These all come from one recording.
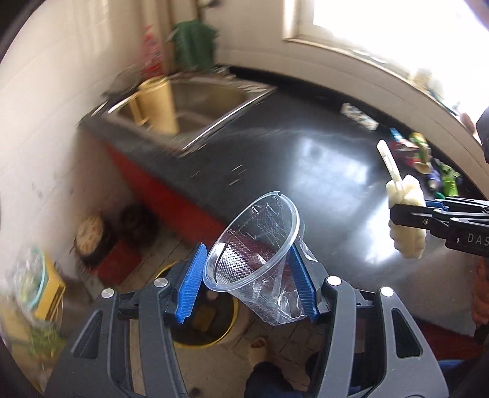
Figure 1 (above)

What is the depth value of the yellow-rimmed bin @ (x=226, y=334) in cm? 36.4 cm
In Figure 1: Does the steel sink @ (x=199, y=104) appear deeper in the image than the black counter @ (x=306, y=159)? yes
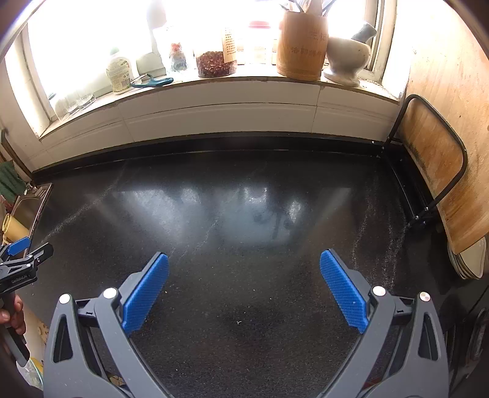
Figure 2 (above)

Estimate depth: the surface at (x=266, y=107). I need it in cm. 35.0 cm
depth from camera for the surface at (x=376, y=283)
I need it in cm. 24.7 cm
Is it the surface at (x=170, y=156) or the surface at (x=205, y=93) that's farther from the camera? the surface at (x=170, y=156)
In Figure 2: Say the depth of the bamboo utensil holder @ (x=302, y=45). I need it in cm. 22.8 cm
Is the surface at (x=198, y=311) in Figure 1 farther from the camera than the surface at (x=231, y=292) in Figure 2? yes
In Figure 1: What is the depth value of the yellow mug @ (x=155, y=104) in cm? 50.3 cm
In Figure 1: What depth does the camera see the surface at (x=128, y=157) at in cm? 34.5 cm
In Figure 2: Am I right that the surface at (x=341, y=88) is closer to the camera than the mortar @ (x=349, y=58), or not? no
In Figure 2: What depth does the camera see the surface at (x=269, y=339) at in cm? 21.6 cm
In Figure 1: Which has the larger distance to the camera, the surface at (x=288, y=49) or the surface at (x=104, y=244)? the surface at (x=104, y=244)
